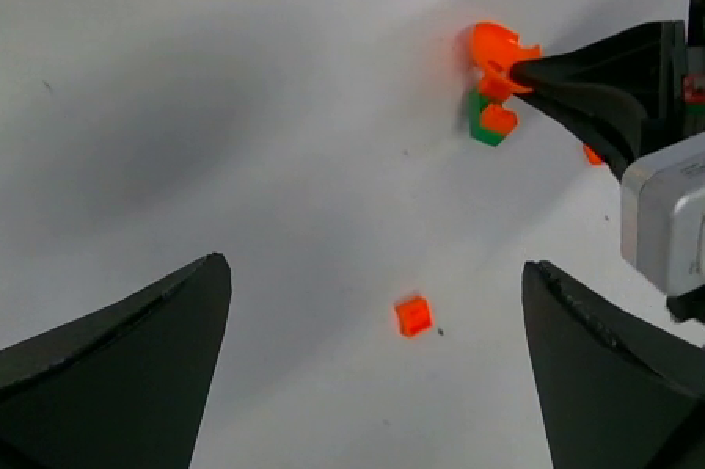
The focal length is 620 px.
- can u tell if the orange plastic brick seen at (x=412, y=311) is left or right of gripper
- Right
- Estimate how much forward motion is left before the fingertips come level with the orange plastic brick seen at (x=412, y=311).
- Roughly 7.8 centimeters
